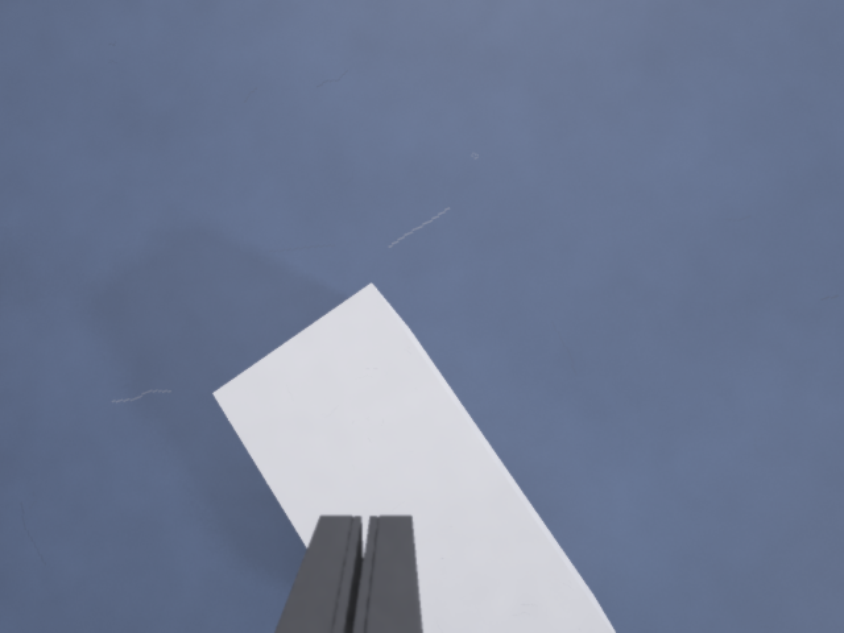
[request] what sideways move puts the gripper in line with the block? Use centimetres.
[reply] 0.4 cm right
[request] Forward distance along the approach axis, fingertips to the block? Use centimetres.
[reply] 7.5 cm
[request] does the gripper need to shift right to line up with point [201, 128]
Yes or no?
[reply] no
[request] how much sideways and how much vertical for the gripper to target point [136, 67]
Use centimetres.
[reply] 11.6 cm left and 8.3 cm up
[request] I need to point straight at point [576, 73]. How much left/right, how much up/down? Use centimetres.
[reply] 6.8 cm right and 8.1 cm up
